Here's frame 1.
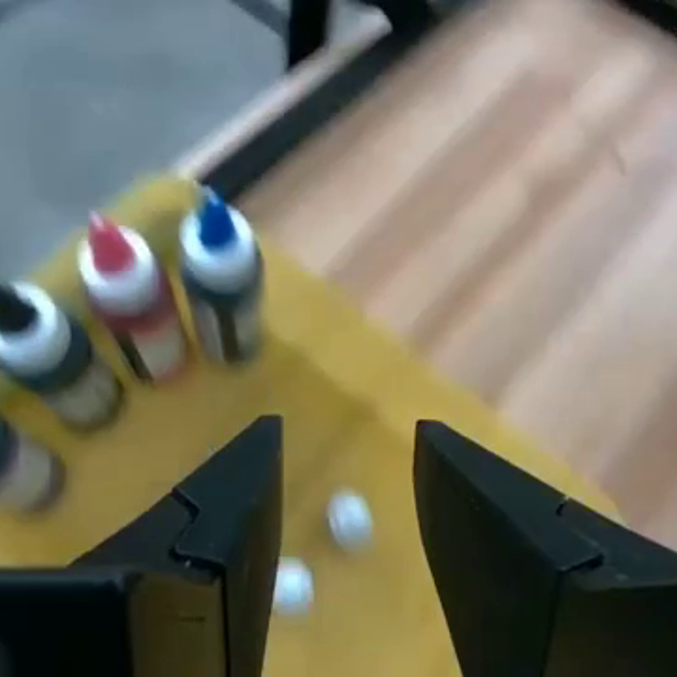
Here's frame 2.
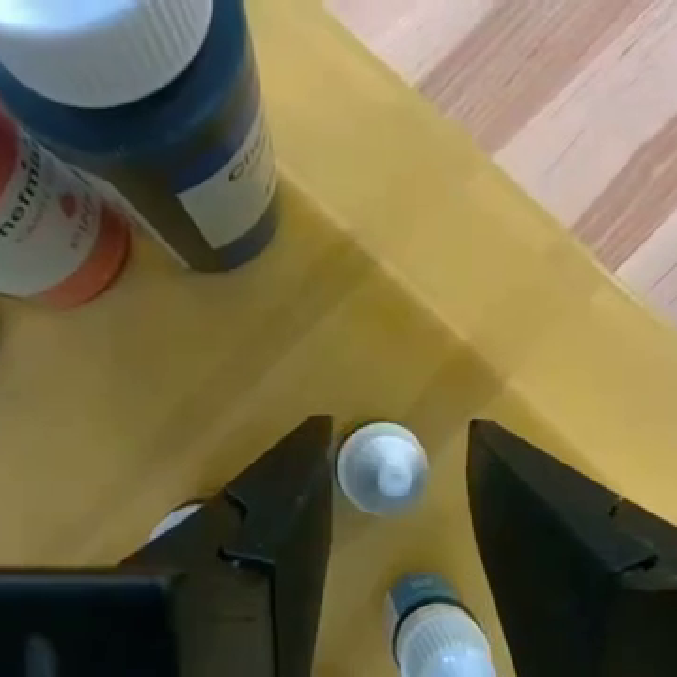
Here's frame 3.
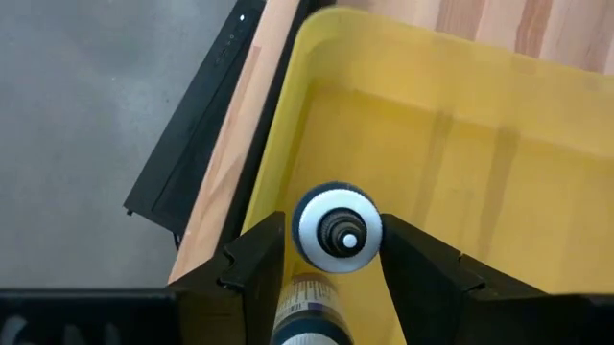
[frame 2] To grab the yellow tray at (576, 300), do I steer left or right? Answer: right
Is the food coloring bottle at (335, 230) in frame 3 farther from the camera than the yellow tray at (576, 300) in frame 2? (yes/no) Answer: no
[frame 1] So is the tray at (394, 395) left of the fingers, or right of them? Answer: right
